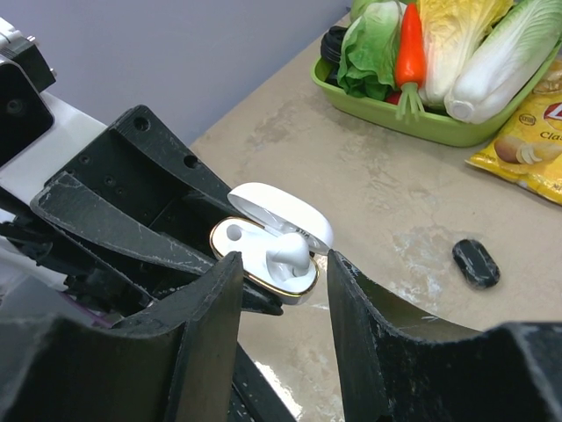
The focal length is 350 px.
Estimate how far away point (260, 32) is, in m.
0.764
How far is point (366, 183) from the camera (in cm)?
56.1
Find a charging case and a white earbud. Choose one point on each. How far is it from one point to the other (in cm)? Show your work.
Charging case: at (274, 211), depth ≈ 14.9 cm
White earbud: at (287, 258), depth ≈ 14.5 cm
Difference in the image plane ≈ 2.1 cm
Depth difference = 14.9 - 14.5 = 0.4 cm
Straight-line distance = √(difference in the image plane² + depth difference²) = √(2.1² + 0.4²) = 2.1 cm
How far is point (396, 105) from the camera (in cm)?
52.5
